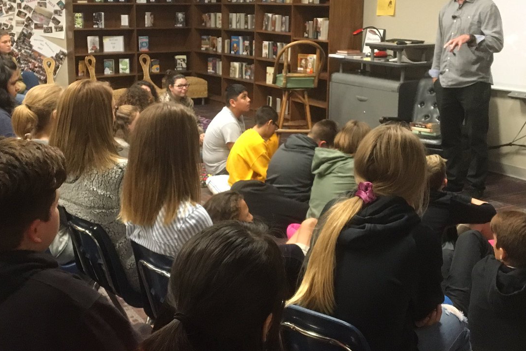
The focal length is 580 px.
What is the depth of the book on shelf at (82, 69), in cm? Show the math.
Endpoints: (82, 59), (82, 78)
Actual span ≈ 26.4 cm
Span in the image = 78 - 59 = 19 px
Depth = focal length * actual span / span in the image = 580 * 26.4 / 19 = 805.9 cm
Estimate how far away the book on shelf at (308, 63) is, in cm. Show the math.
Endpoints: (307, 53), (307, 73)
Actual span ≈ 22.7 cm
Span in the image = 73 - 53 = 20 px
Depth = focal length * actual span / span in the image = 580 * 22.7 / 20 = 658.3 cm
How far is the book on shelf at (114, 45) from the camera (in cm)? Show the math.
Endpoints: (102, 44), (124, 44)
Actual span ≈ 30.9 cm
Span in the image = 124 - 102 = 22 px
Depth = focal length * actual span / span in the image = 580 * 30.9 / 22 = 814.6 cm
